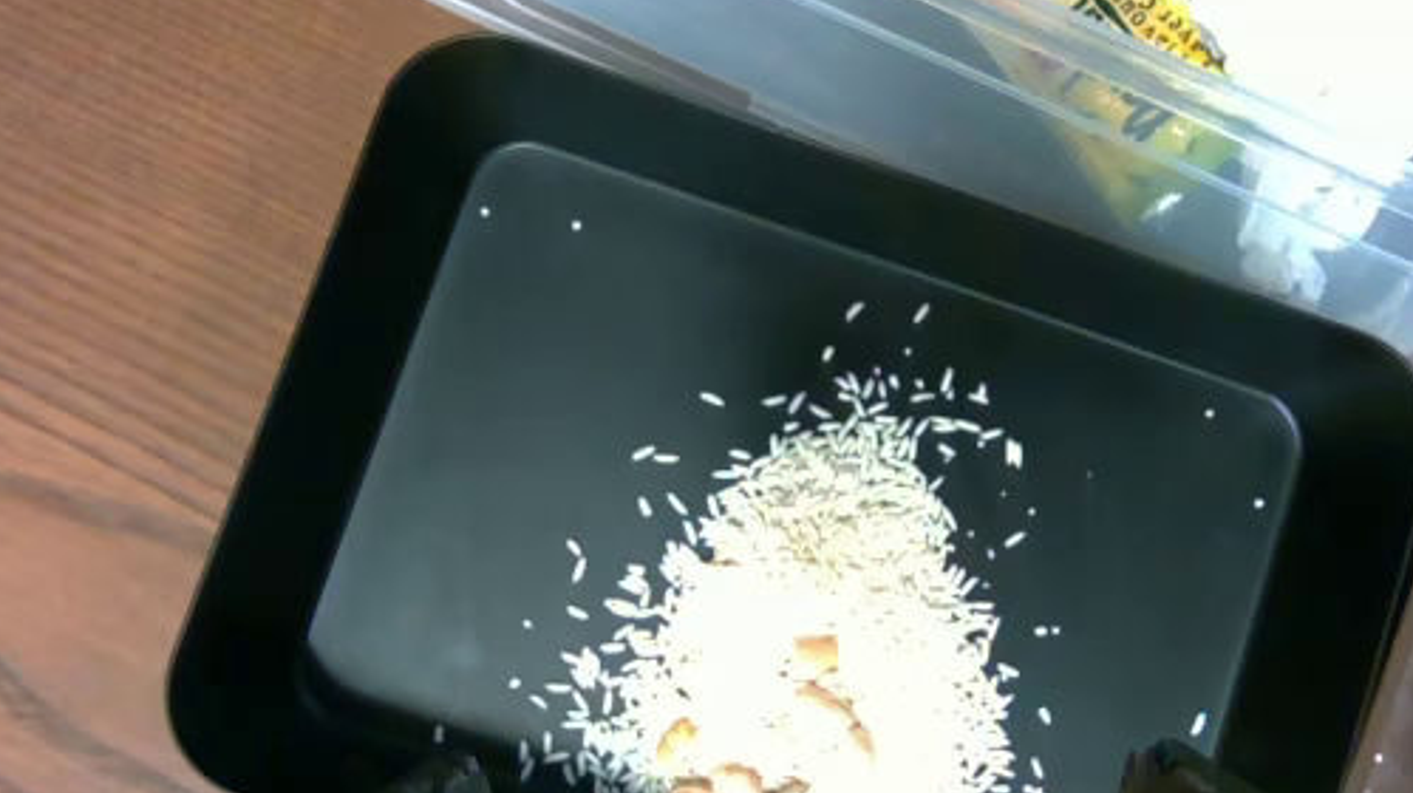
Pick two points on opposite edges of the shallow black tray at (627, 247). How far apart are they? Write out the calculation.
Actual size ≈ 27.0 cm
Edges: (280, 385), (1350, 747)
Size in pixels = sqrt((1350 - 280)^2 + (747 - 385)^2) = 1130 px
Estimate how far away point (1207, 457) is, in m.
0.26
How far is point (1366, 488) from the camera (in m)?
0.24
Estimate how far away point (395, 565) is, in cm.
24.6
